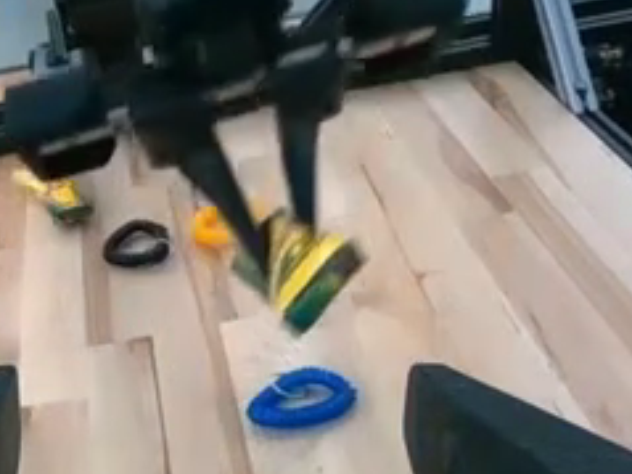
Prompt: Check which of the point at (62, 316) and the point at (479, 27) is farther from the camera.
Response: The point at (479, 27)

Prompt: Okay, the point at (218, 70) versus the point at (371, 409): which one's closer to the camera?
Response: The point at (218, 70)

Prompt: distance from camera to the point at (337, 305), in cm?
Response: Roughly 56.5 cm

